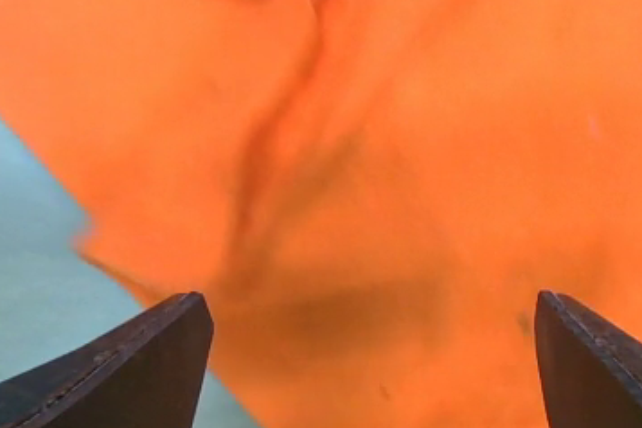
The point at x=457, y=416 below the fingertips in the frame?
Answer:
yes
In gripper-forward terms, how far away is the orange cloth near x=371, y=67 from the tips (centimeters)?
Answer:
8.3
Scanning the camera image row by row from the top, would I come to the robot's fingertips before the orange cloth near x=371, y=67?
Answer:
no
